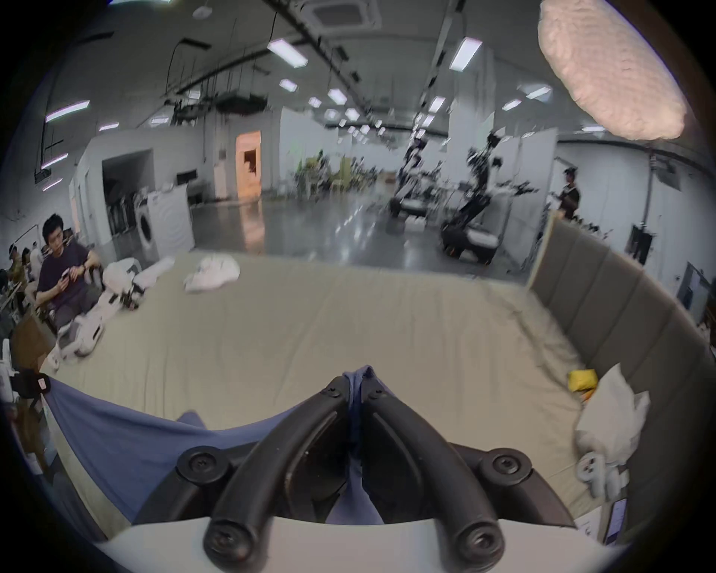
Q1. Of the spot at pixel 212,178 and the spot at pixel 404,310, which has the smaller depth?
(A) the spot at pixel 212,178
(B) the spot at pixel 404,310
A1. B

Q2. Depth-wise, which is further back, the spot at pixel 194,339 or the spot at pixel 417,234?
(A) the spot at pixel 194,339
(B) the spot at pixel 417,234
A2. B

Q3. Which one is closer to the lens, the spot at pixel 443,251 or the spot at pixel 467,397, in this image?
(A) the spot at pixel 467,397
(B) the spot at pixel 443,251
A3. A

Q4. The spot at pixel 526,176: less than 4ft from camera?
(A) No
(B) Yes
A4. A

